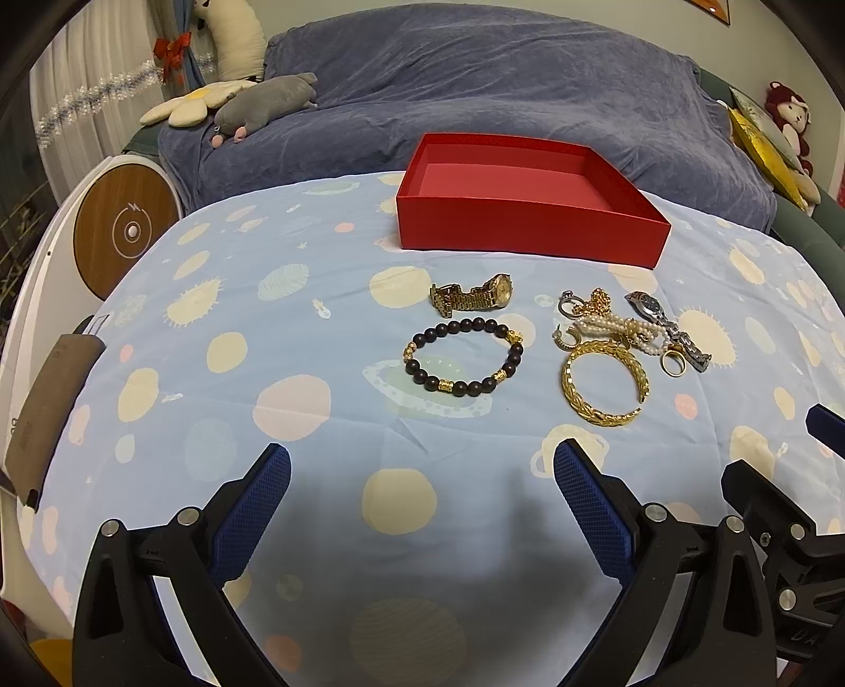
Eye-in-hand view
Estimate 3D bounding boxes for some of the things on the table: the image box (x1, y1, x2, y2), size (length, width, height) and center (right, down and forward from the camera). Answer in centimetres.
- gold wristwatch: [430, 274, 513, 318]; [5.6, 2.3, 1.7]; [3.4, -3.4, 21.8] cm

